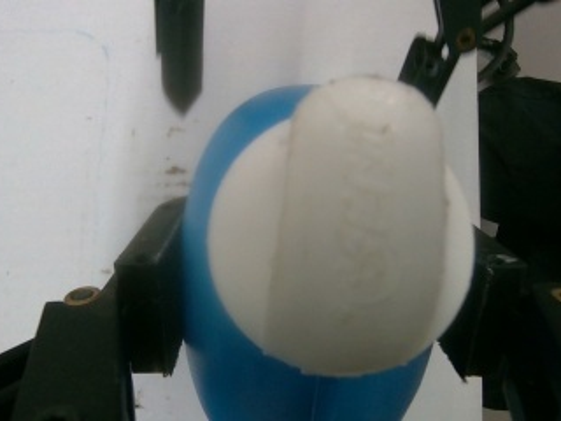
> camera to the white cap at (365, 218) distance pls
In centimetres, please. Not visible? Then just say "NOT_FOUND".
5.8 cm
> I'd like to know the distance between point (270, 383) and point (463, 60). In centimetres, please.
32.3 cm
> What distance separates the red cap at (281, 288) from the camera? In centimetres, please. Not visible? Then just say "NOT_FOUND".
NOT_FOUND
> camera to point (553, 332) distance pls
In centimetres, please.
6.4 cm
